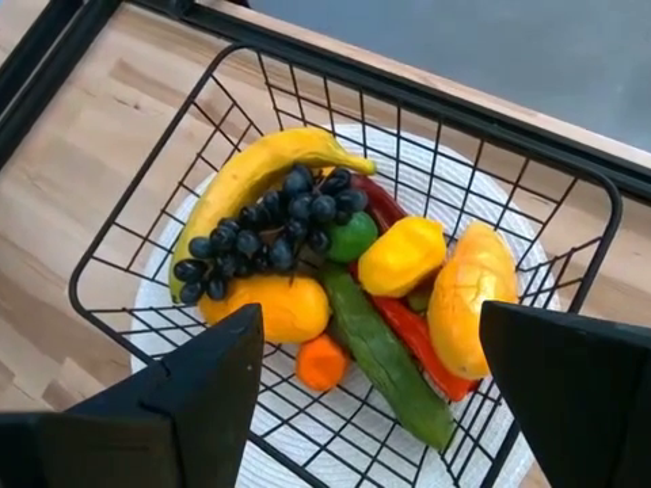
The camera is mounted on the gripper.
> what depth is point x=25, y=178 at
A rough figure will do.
about 51cm
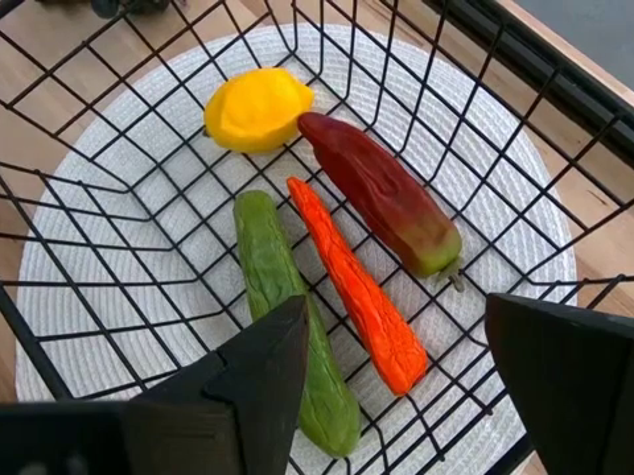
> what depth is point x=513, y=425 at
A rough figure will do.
about 24cm
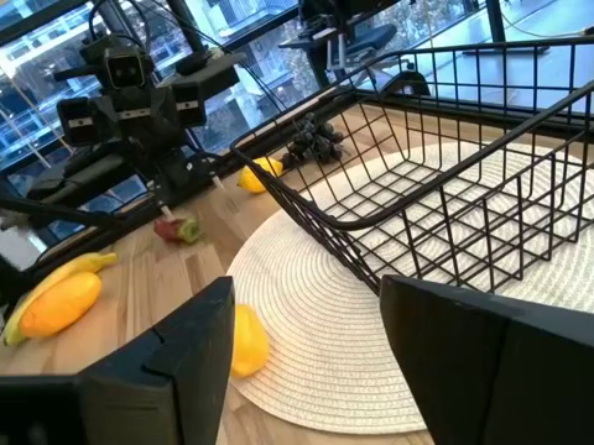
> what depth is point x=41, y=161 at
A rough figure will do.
about 292cm
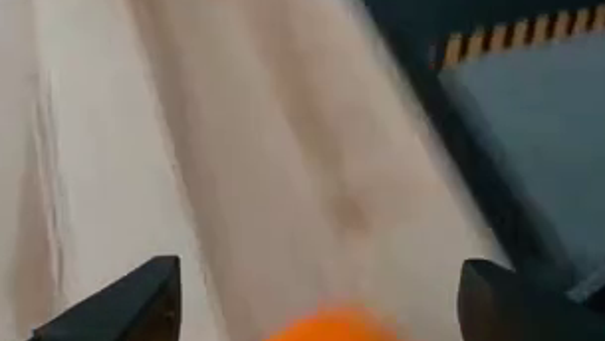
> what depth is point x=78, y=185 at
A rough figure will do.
about 21cm
